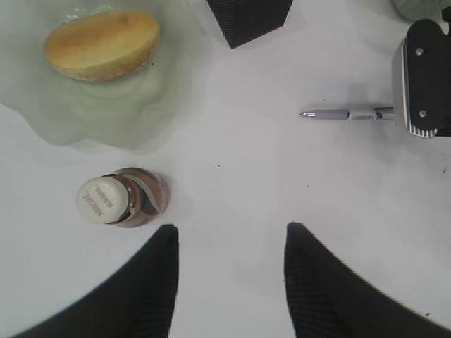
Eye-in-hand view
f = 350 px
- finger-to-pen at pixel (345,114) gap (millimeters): 330
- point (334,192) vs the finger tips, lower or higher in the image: higher
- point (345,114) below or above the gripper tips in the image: above
